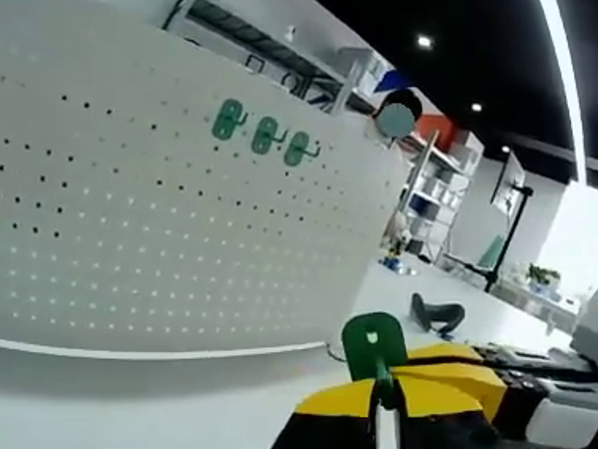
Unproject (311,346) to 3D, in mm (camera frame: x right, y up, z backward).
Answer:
(16, -224, -592)

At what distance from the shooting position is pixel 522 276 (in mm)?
3076

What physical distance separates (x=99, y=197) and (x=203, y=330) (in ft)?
0.754

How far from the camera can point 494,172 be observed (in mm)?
4825

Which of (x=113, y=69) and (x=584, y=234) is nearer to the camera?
(x=113, y=69)

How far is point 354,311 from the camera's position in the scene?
83.5cm

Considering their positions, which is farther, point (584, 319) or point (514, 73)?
point (514, 73)

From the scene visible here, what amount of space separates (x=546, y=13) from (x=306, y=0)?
215.4 centimetres

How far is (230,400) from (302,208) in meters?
0.275

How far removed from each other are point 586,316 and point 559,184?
572.7 cm

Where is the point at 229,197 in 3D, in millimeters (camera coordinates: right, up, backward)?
(-83, 31, -391)

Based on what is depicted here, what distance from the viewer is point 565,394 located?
9.3 centimetres

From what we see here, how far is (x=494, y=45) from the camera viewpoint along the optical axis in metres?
2.629

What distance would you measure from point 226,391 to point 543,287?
3733mm

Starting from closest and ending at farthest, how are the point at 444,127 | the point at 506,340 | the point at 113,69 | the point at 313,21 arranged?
the point at 113,69, the point at 506,340, the point at 313,21, the point at 444,127

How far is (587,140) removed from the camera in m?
3.126

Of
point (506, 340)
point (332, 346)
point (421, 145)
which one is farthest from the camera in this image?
point (421, 145)

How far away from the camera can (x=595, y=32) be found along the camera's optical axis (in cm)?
150.5

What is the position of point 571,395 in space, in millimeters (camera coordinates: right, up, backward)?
(108, -75, -91)

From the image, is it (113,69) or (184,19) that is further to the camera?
(184,19)

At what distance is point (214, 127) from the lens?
0.348 meters

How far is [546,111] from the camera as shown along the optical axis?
324.3cm

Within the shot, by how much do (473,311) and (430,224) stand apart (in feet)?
11.185
